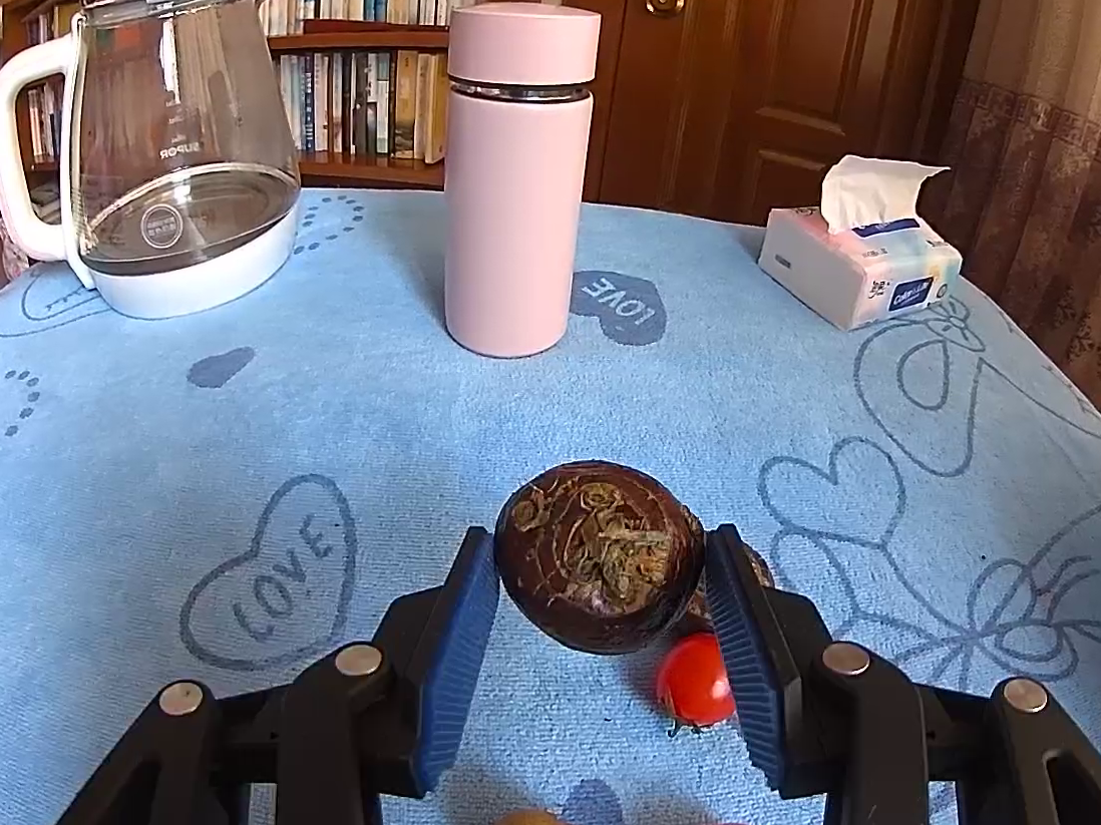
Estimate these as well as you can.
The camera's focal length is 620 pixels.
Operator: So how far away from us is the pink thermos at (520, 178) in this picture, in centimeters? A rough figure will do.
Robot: 25 centimeters
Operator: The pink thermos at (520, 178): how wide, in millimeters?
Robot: 61 millimeters
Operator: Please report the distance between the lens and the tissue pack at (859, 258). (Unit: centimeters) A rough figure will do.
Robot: 34 centimeters
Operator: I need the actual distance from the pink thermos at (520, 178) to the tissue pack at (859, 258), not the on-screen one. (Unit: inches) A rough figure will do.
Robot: 8 inches
